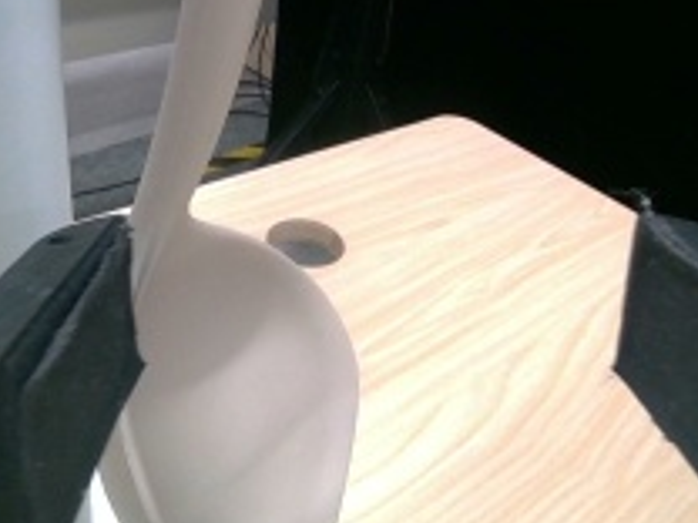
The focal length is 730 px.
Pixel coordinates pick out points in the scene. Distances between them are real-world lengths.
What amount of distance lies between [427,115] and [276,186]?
40.66 inches

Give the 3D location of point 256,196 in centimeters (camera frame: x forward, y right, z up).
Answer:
(48.9, -6.3, 4.5)

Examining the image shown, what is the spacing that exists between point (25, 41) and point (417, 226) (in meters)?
0.400

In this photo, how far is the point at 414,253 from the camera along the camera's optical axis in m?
0.473

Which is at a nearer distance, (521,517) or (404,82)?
(521,517)

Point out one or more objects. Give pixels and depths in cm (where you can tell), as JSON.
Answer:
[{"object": "spoon", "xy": [246, 417]}, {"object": "pole", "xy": [1, 65], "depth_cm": 10.8}]

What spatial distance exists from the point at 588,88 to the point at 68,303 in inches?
49.79

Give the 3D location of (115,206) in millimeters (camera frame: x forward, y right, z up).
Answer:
(1578, -515, 122)

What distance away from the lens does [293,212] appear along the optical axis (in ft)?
1.577

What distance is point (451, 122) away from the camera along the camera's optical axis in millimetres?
632

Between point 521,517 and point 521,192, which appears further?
point 521,192

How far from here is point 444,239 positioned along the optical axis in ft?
1.608

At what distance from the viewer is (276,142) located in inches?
58.17

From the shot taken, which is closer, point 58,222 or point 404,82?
point 58,222

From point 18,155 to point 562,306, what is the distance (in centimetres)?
39.0

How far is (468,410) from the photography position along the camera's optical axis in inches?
14.77

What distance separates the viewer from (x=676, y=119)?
1147mm

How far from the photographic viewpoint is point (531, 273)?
1.573 feet
